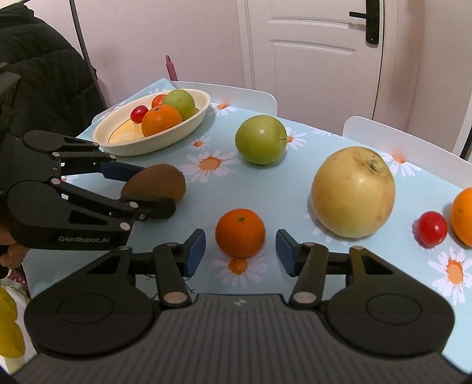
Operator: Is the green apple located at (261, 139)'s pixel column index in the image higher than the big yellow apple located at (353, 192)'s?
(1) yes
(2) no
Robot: 2
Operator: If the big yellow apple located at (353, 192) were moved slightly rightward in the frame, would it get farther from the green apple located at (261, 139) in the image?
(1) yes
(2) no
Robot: 1
